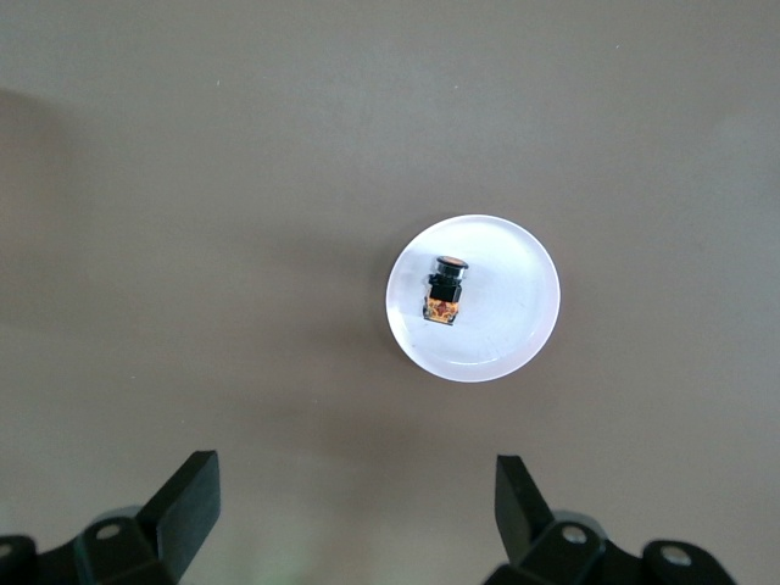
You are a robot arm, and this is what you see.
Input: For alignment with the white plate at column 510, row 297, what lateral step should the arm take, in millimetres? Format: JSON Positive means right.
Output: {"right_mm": 142}
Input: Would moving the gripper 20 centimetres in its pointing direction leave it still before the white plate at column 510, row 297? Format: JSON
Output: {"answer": true}
